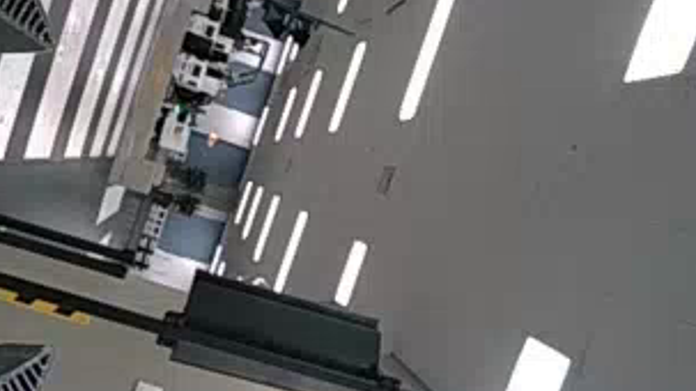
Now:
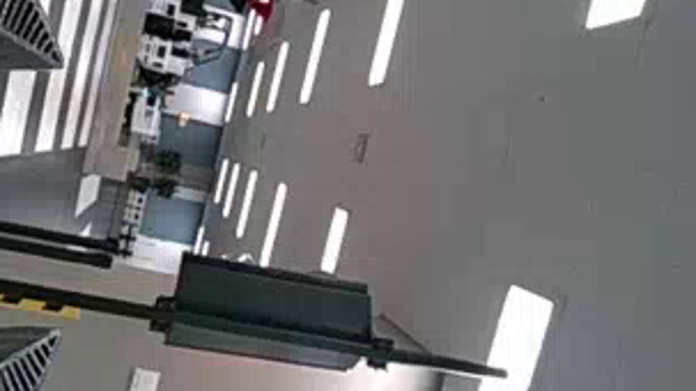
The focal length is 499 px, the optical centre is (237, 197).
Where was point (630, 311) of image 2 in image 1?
[652, 377]
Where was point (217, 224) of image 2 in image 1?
[235, 245]
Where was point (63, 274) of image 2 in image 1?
[78, 280]
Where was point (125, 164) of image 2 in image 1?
[150, 178]
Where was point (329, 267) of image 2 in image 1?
[343, 300]
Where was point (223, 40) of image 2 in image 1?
[259, 64]
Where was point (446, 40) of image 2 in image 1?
[480, 82]
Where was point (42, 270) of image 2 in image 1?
[58, 273]
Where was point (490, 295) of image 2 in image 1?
[504, 345]
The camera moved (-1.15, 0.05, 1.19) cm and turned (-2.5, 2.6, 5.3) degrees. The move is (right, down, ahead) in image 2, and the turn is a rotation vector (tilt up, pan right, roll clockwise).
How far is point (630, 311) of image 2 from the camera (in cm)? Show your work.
In image 1: (652, 377)
Lens distortion: small
With the camera's turn undone = (652, 377) rotated by (2.5, -2.6, -5.3) degrees = (623, 311)
Shift in x = 623 − 630 = -7 px, too small to triangulate
Depth by eye ≈ 169.1 cm
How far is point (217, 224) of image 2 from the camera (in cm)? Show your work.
In image 1: (235, 245)
Lens distortion: small
With the camera's turn undone = (235, 245) rotated by (2.5, -2.6, -5.3) degrees = (216, 224)
Shift in x = 216 − 217 = -1 px, too small to triangulate
Depth by eye ≈ 943.6 cm
